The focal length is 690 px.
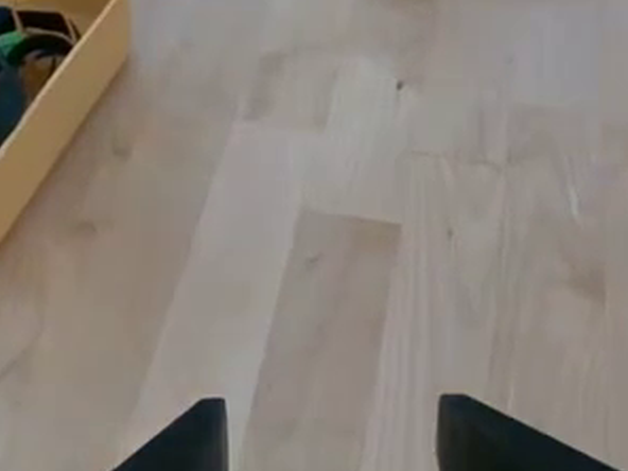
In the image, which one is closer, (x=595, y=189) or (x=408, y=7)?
(x=595, y=189)

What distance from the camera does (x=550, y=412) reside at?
0.27 m

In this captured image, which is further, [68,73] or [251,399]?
[68,73]

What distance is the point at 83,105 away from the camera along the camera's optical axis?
0.34 m

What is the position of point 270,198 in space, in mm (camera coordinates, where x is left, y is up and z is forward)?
(21, 17, 331)

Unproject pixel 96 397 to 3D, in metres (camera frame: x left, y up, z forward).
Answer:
(0.088, -0.066, 0.268)

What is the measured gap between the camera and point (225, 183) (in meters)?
0.34

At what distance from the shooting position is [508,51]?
393 millimetres

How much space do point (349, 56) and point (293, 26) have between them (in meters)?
0.04

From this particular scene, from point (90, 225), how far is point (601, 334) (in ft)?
0.76

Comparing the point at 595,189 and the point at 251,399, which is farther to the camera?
the point at 595,189

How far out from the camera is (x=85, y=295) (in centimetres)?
29.6

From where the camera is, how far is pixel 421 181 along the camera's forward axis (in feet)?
1.11

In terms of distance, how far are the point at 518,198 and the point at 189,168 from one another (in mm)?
159

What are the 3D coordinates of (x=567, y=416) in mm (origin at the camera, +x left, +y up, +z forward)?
(-99, -72, 271)

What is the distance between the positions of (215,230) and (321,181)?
57 millimetres

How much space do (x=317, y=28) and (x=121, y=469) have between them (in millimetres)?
357

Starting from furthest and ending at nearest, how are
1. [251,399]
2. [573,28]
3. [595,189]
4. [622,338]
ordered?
[573,28]
[595,189]
[622,338]
[251,399]

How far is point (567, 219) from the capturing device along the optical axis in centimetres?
32.8

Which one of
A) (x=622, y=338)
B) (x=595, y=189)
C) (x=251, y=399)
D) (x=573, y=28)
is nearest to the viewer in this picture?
(x=251, y=399)

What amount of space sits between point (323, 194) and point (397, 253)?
0.05 meters

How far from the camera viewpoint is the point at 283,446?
10.22 inches

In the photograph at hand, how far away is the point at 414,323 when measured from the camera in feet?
0.96
